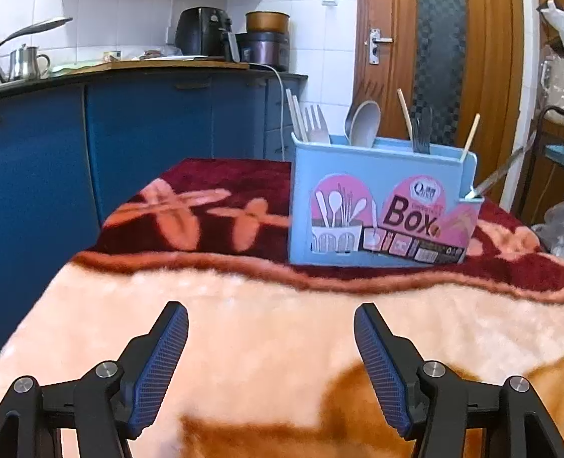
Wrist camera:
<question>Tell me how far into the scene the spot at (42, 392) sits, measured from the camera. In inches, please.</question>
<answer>2.3 inches</answer>
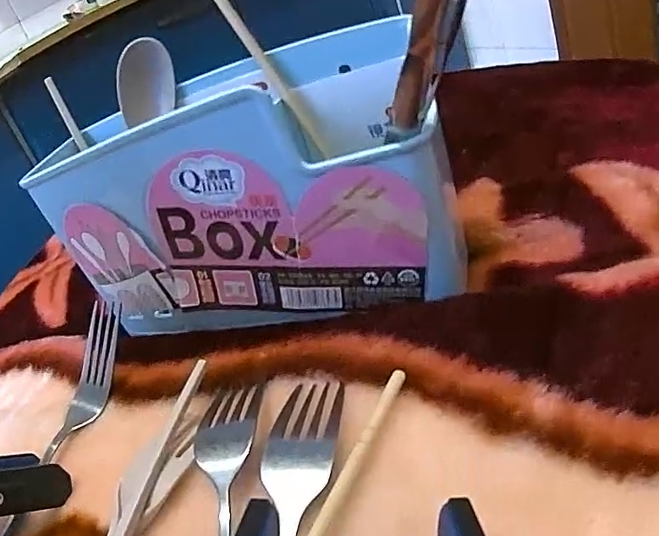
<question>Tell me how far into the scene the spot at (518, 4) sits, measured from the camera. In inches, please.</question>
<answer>50.5 inches</answer>
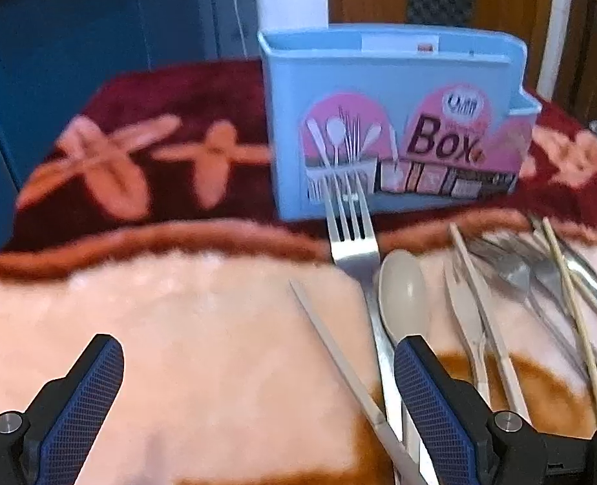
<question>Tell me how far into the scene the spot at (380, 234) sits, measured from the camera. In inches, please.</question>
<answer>9.3 inches</answer>
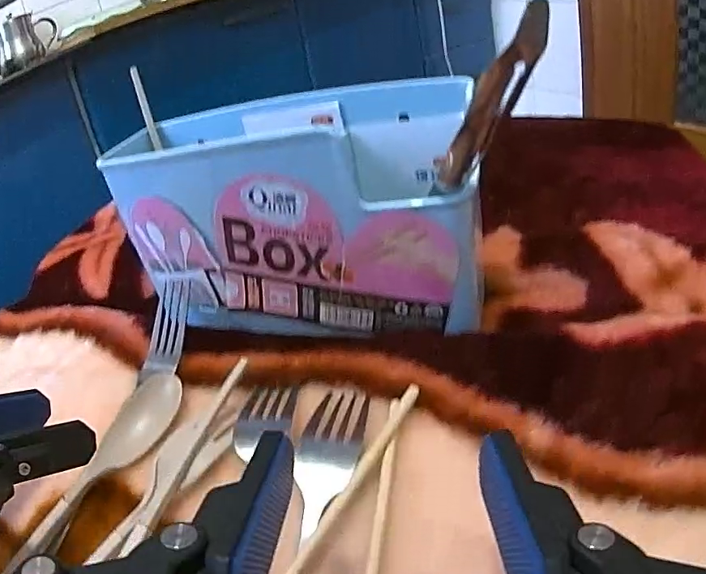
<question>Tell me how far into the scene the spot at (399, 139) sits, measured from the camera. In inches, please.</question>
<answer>9.4 inches</answer>
